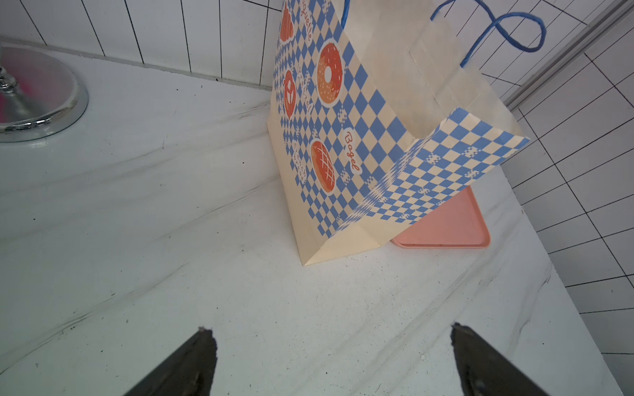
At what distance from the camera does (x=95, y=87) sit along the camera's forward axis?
0.393 metres

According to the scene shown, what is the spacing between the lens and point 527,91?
26.34 inches

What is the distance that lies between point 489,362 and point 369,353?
0.329 m

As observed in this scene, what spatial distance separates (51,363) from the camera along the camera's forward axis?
247 mm

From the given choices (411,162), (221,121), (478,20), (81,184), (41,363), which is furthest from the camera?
(478,20)

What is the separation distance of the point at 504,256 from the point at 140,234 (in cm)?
69.8

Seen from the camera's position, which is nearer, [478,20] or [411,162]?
[411,162]

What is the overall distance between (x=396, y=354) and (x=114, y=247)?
1.350 ft

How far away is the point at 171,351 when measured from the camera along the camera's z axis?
27.9 cm

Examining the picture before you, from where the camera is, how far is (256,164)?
425 millimetres

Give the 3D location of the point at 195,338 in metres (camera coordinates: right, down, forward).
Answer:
(-0.045, 0.049, 0.091)

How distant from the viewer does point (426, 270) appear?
1.456ft

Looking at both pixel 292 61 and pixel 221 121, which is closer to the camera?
pixel 292 61

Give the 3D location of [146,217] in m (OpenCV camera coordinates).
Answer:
(-0.230, 0.025, 0.333)

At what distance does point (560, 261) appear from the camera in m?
0.587

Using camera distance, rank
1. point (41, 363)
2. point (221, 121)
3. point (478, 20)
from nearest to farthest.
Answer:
point (41, 363), point (221, 121), point (478, 20)

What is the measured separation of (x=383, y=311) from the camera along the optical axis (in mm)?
381

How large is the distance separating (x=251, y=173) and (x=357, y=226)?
8.90 inches

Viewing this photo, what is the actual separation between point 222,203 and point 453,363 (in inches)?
17.48

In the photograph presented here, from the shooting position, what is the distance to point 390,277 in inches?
16.26

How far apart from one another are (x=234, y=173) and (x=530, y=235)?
0.733 meters

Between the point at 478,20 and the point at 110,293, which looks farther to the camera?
the point at 478,20

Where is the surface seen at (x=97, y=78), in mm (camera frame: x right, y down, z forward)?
(-353, -179, 401)
